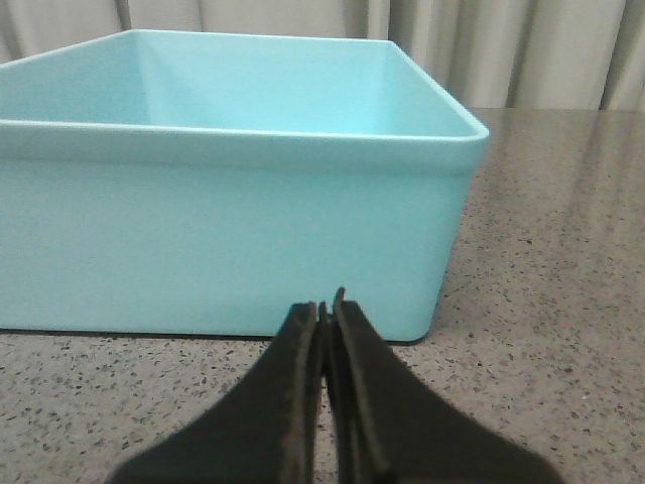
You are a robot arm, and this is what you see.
**Question:** Along the viewing direction, how far away is the spot at pixel (437, 33)?
[A] 65.7 centimetres
[B] 241.5 centimetres
[C] 126.0 centimetres
**Answer:** A

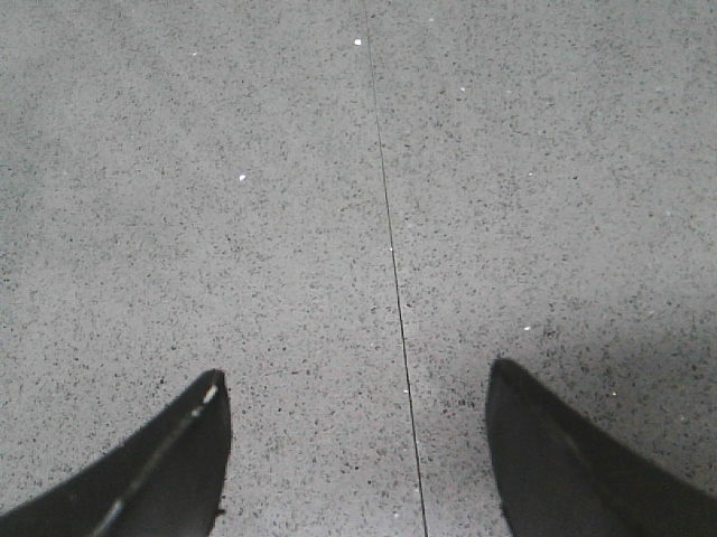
**Question:** Along the viewing direction, how far away is the spot at pixel (154, 173)?
[A] 71.6 centimetres
[B] 45.0 centimetres
[C] 113.9 centimetres
**Answer:** B

